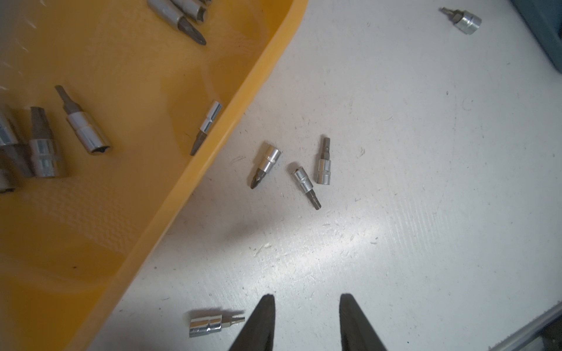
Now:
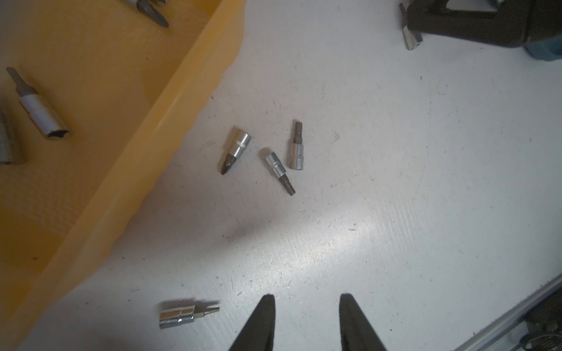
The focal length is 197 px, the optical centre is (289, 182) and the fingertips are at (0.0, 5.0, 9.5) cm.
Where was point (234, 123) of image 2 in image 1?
[264, 138]
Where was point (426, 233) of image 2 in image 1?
[446, 248]
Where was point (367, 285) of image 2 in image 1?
[387, 297]
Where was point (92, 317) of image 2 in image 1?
[125, 324]
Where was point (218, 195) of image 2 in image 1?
[246, 208]
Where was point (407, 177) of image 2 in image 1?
[430, 192]
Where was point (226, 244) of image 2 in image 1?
[253, 256]
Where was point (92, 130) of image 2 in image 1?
[130, 144]
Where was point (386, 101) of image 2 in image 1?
[413, 116]
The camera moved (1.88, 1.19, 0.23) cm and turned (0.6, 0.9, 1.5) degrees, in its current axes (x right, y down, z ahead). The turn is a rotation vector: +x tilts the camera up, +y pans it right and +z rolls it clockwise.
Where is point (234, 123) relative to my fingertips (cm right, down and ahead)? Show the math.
Same point in image 1: (264, 138)
Lens distortion: small
Without the rotation = (264, 138) rotated by (-0.6, -0.9, -1.5) degrees = (260, 141)
Parallax in x = 260 - 234 = 26 px
Pixels from centre = 260 - 289 = -29 px
Depth = (focal length × move right - pixels from centre × move ahead) / parallax = (197 × 1.88 - (-29) × 0.23) / 26 = (370.36 - (-6.67)) / 26 = 377.03 / 26 = 14.5 cm
Right of the camera ≈ -4.1 cm
Down from the camera ≈ -4.1 cm
Offset = (right, down, depth) - fingertips = (-4.1, -4.1, 14.5) - (0.0, 5.0, 9.5) = (-4.1, -9.1, 5.0) cm
Between the fingers? no
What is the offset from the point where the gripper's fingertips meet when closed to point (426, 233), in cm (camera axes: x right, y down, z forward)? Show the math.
Same point in image 1: (446, 248)
Lens distortion: small
Without the rotation = (446, 248) rotated by (-0.6, -0.9, -1.5) degrees = (443, 245)
Parallax in x = 443 - 426 = 17 px
Pixels from centre = 443 - 289 = 154 px
Depth = (focal length × move right - pixels from centre × move ahead) / parallax = (197 × 1.88 - 154 × 0.23) / 17 = (370.36 - 35.42) / 17 = 334.94 / 17 = 19.7 cm
Right of the camera ≈ 13.6 cm
Down from the camera ≈ 4.8 cm
Offset = (right, down, depth) - fingertips = (13.6, 4.8, 19.7) - (0.0, 5.0, 9.5) = (13.6, -0.2, 10.2) cm
Between the fingers? no
